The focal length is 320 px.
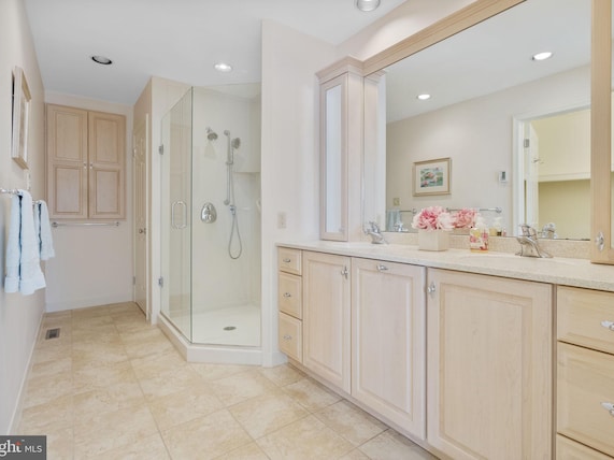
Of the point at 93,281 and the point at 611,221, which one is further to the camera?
the point at 93,281

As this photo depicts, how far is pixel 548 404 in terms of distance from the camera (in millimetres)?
975

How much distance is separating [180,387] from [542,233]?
2242 mm

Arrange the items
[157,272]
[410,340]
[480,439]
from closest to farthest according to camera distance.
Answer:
[480,439] → [410,340] → [157,272]

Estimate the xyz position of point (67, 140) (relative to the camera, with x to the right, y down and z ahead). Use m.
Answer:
(-2.71, -1.02, 3.69)

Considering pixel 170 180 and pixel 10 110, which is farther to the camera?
pixel 170 180

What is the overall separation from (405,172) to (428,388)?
1343 millimetres

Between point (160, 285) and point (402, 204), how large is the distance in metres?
2.58

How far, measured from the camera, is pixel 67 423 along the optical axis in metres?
1.69

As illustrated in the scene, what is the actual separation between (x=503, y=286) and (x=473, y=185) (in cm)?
88

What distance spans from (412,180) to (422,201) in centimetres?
17

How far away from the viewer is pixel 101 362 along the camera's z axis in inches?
95.4

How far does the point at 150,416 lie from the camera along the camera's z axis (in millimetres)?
1747

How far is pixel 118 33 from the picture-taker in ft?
8.35

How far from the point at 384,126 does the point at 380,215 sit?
2.10 feet

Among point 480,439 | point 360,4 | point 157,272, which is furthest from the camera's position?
point 157,272

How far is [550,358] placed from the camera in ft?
3.19

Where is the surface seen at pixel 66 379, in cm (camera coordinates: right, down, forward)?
(-159, 99, 216)

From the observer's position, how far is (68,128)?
3.70 metres

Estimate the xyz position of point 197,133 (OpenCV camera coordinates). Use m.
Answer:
(-1.02, -0.90, 3.02)

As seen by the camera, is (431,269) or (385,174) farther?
(385,174)

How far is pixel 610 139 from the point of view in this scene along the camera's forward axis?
125cm

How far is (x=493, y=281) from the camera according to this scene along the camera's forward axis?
3.63 feet
